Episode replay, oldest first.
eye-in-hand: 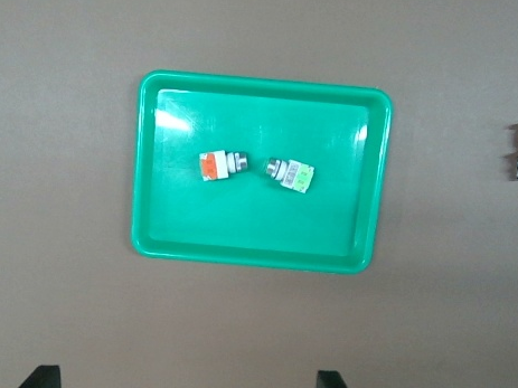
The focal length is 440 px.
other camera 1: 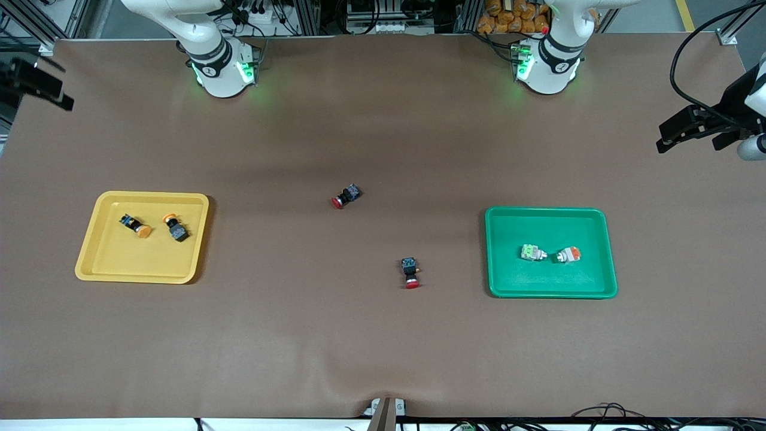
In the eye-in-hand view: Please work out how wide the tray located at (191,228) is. about 13.4 inches
